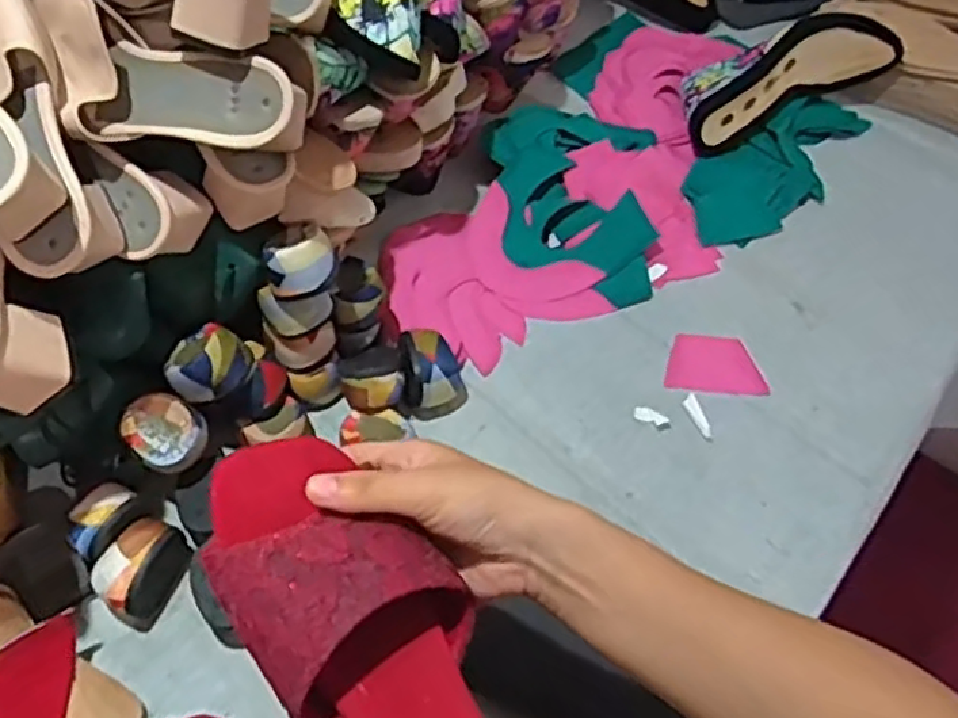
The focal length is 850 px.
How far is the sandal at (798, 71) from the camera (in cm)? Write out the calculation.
Opposite edges: (687, 132), (894, 32)
Real size ≈ 23.1 cm
Size in pixels = √((894 − 687)² + (132 − 32)²) = 230 px
Depth = focal length × real size ÷ size in pixels = 850 × 23.1 ÷ 230 = 85.4 cm
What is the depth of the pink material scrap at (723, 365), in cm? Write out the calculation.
Opposite edges: (664, 377), (769, 386)
Real size ≈ 8.8 cm
Size in pixels = √((769 − 664)² + (386 − 377)²) = 105 px
Depth = focal length × real size ÷ size in pixels = 850 × 8.8 ÷ 105 = 71.2 cm
